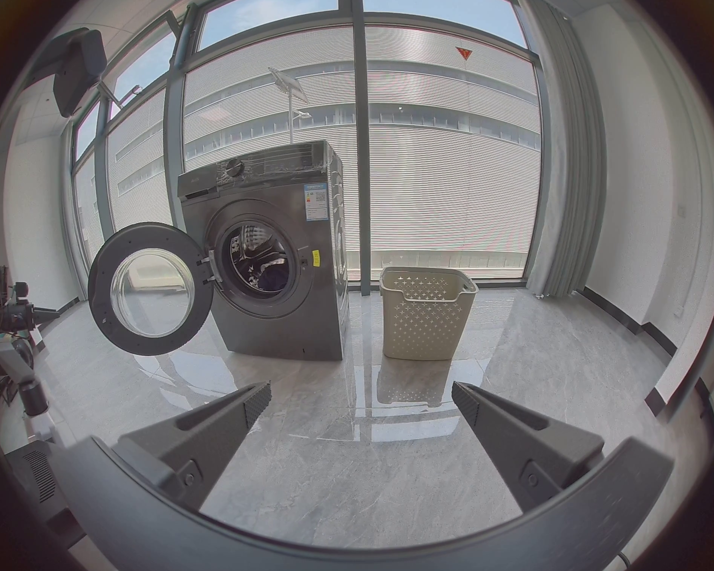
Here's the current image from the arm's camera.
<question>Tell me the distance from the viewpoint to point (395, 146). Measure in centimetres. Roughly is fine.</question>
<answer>105 centimeters</answer>
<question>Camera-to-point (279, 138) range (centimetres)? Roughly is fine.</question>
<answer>107 centimeters</answer>
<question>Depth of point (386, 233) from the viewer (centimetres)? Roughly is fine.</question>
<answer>133 centimeters</answer>
